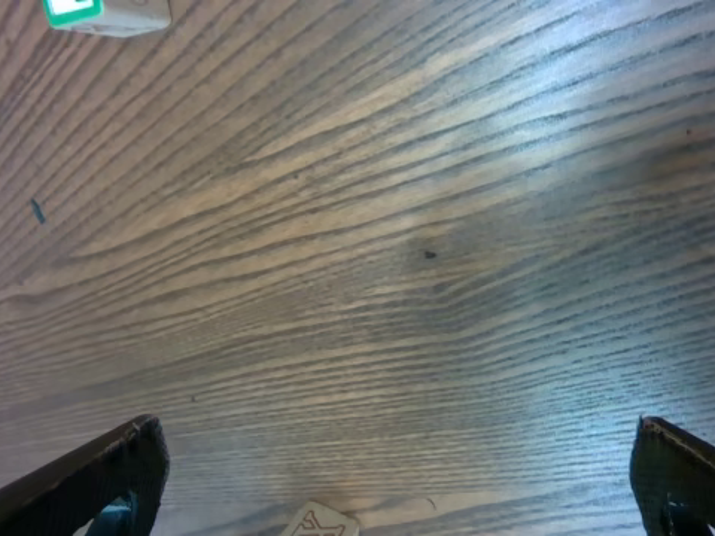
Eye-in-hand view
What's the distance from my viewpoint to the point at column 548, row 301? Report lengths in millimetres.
The point at column 548, row 301 sits about 160 millimeters away.
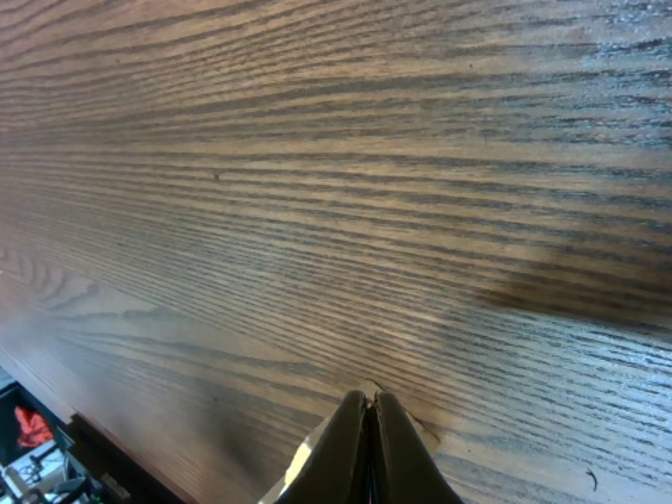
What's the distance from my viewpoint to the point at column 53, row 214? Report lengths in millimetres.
The point at column 53, row 214 sits about 276 millimeters away.
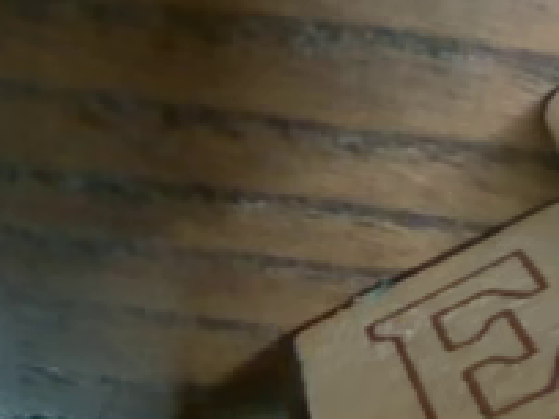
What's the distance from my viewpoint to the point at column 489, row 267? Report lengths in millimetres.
The point at column 489, row 267 sits about 82 millimeters away.
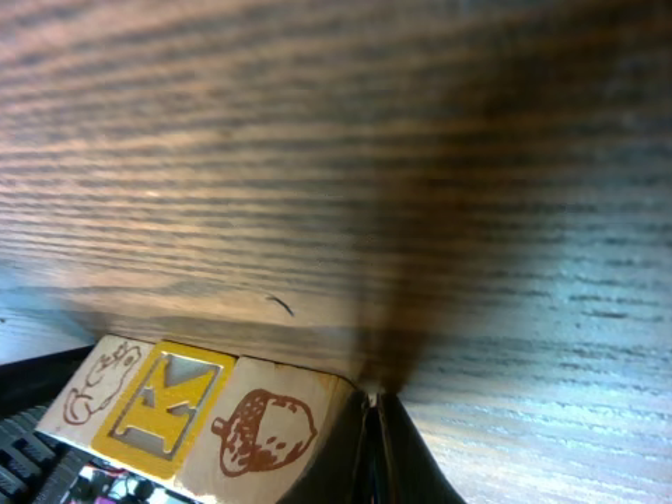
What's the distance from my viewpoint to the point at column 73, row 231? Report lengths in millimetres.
The point at column 73, row 231 sits about 87 millimeters away.
